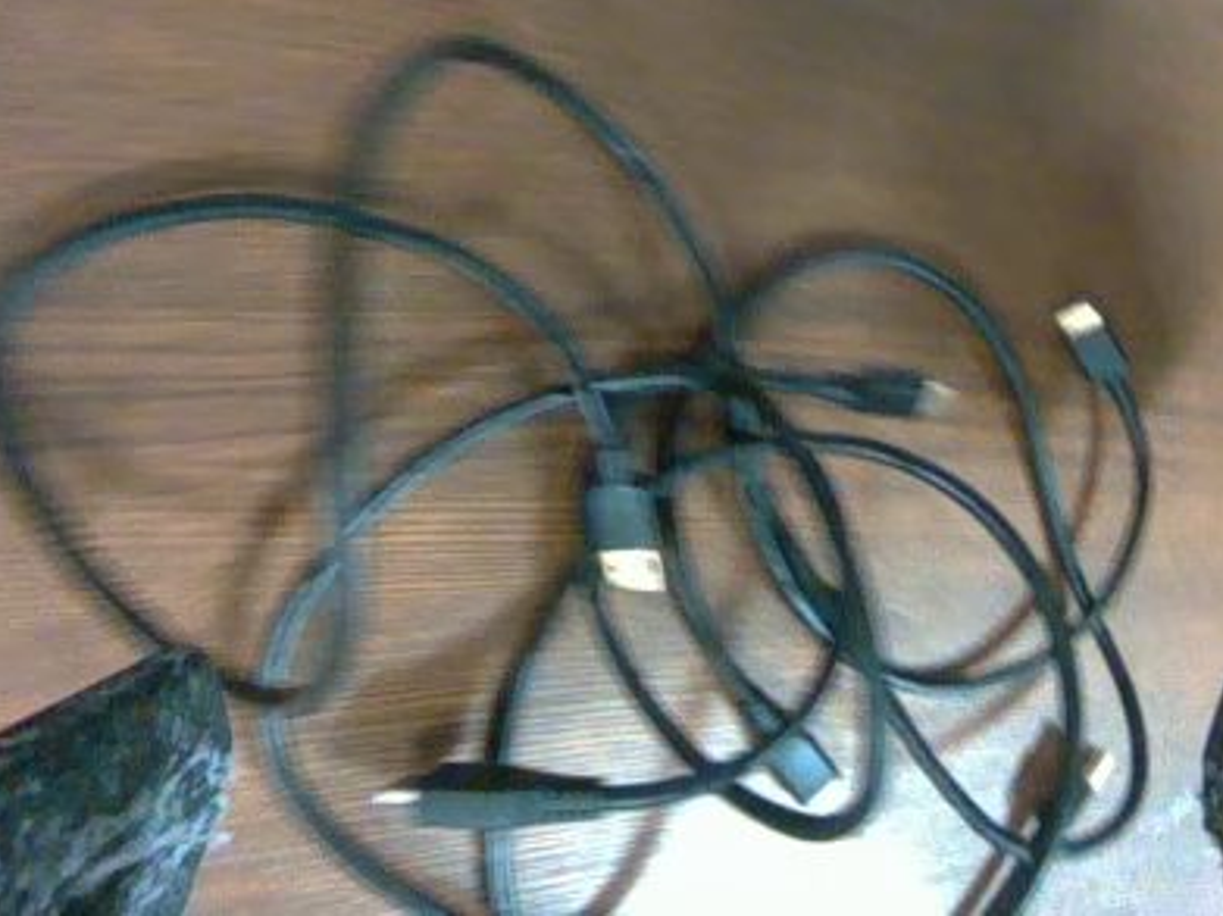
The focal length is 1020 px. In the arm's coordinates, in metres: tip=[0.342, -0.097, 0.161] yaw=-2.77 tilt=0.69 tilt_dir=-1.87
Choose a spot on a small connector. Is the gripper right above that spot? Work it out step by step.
Small connector: at (473, 795)
Spot straight below the gripper: (405, 532)
Offset right in the image ≈ 0.014 m
Offset up in the image ≈ -0.061 m
Image right, in the arm's axes = (cos(yaw), sin(yaw)) = (cos(-2.77), sin(-2.77)) = (-0.932, -0.363)
Image up, in the arm's axes = (-sin(yaw), cos(yaw)) = (0.363, -0.932)
Move = offset right · image right + offset up · image up = 0.014 · (-0.932, -0.363) + (-0.061) · (0.363, -0.932) = (-0.035, 0.052) m
Goal = tip + move = (0.342, -0.097) + (-0.035, 0.052) = (0.307, -0.045) m
Length of the move = √((-0.035)² + 0.052²) = 0.063 m
Lined up (within 0.02 m)? 0.063 ≥ 0.02, so no
